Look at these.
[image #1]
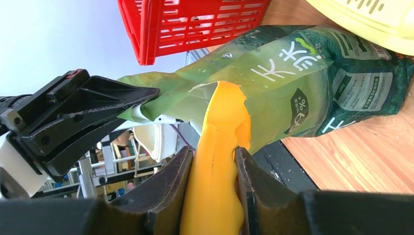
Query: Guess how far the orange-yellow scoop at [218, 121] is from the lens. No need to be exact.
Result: 15 centimetres
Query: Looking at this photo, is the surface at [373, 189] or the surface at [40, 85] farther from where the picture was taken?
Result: The surface at [40, 85]
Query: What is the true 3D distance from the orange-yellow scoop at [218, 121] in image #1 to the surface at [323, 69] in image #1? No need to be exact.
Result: 13 centimetres
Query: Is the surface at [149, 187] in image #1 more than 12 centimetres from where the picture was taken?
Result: No
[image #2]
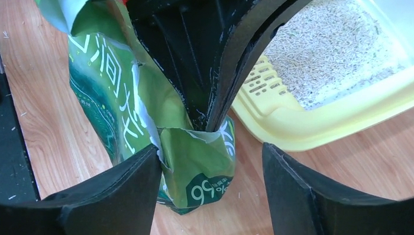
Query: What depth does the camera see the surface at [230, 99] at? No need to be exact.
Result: 14 centimetres
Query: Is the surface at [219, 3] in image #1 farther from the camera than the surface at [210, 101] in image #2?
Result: Yes
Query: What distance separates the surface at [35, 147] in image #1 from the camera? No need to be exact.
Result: 22 centimetres
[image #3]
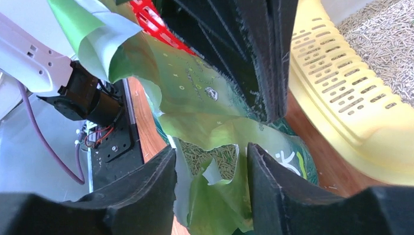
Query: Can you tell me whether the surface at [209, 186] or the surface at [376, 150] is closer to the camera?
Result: The surface at [209, 186]
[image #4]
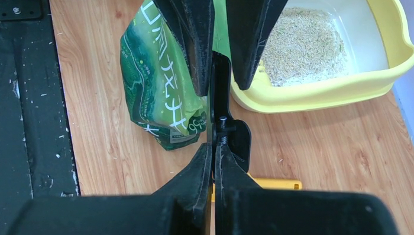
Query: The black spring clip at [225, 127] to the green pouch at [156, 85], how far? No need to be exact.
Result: 21 centimetres
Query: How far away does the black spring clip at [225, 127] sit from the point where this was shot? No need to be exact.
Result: 15 centimetres
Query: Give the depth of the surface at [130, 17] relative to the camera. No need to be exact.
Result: 50 centimetres
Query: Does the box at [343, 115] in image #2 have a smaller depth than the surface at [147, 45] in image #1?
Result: Yes
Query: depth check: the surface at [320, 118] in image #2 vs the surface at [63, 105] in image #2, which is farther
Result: The surface at [63, 105] in image #2
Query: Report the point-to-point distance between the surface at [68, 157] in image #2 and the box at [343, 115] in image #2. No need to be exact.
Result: 35 centimetres
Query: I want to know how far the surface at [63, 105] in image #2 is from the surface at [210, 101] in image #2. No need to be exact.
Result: 32 centimetres
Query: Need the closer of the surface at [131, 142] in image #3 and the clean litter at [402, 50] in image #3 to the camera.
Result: The clean litter at [402, 50] in image #3
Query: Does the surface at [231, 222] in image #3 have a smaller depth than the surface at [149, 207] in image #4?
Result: No
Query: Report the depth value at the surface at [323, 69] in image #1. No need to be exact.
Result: 22 centimetres
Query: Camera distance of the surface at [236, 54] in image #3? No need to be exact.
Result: 12 centimetres
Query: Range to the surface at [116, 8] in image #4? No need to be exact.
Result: 50 centimetres
